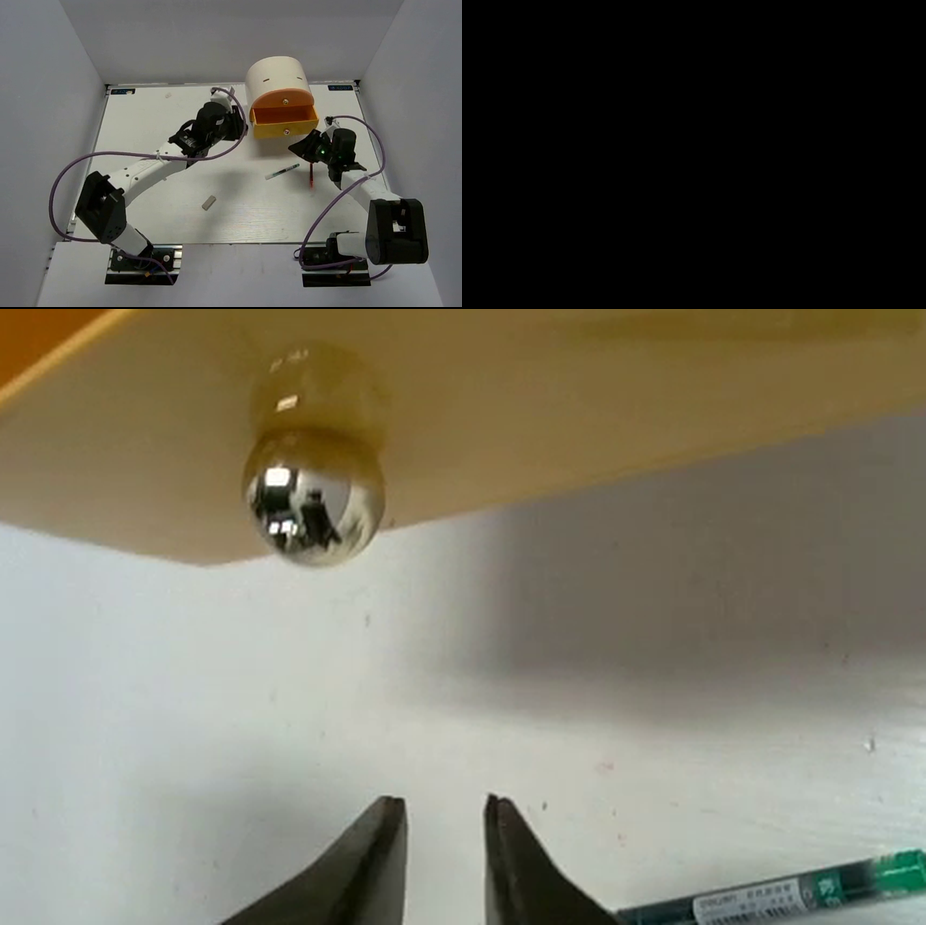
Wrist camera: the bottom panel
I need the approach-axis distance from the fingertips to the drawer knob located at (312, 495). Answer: 27 millimetres
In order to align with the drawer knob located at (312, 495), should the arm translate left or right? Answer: Left
